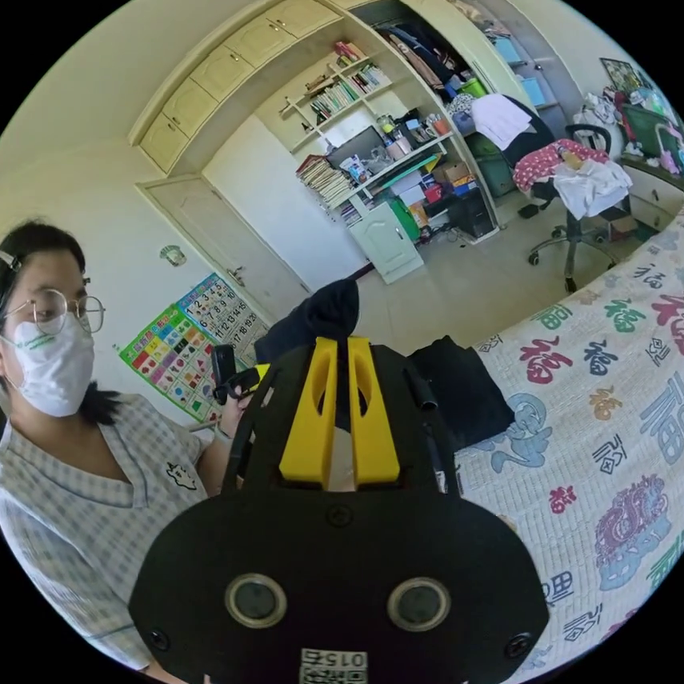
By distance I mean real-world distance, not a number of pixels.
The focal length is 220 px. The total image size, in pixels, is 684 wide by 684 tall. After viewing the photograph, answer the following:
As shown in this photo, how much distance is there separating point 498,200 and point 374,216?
1111 millimetres

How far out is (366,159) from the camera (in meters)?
1.399

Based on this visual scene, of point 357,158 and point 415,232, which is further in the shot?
point 415,232

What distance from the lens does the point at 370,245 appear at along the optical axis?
5.517 ft

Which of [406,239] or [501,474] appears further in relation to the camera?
[406,239]

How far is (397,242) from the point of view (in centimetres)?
166.4

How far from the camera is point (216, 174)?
167.2 centimetres

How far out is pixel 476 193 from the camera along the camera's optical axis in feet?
4.207

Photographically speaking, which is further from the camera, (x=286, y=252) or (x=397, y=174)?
(x=286, y=252)

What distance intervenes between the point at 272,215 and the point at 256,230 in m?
0.232

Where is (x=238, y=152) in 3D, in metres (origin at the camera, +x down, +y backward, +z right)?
(-1.788, -1.534, -0.981)

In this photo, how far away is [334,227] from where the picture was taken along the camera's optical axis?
6.373 feet

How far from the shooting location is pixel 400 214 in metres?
1.582

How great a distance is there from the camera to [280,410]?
75mm

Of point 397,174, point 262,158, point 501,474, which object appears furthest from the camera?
point 262,158

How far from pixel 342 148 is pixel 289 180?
0.572 meters

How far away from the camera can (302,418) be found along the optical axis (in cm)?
7.3

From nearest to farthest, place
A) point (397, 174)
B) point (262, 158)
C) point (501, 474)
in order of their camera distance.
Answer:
point (501, 474), point (397, 174), point (262, 158)

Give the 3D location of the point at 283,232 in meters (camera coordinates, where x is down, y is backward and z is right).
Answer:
(-1.064, -1.993, -0.567)

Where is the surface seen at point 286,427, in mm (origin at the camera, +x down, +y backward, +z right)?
(28, -70, -18)

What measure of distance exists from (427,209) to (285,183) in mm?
1285

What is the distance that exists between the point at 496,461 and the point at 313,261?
222.5 centimetres

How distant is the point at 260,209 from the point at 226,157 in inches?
26.90
